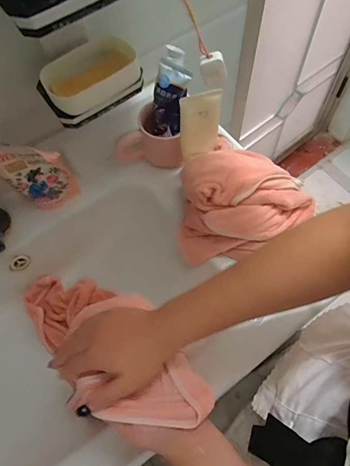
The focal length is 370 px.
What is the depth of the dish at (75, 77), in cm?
48.5
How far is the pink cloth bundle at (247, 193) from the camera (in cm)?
54.4
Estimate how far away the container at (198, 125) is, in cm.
52.9
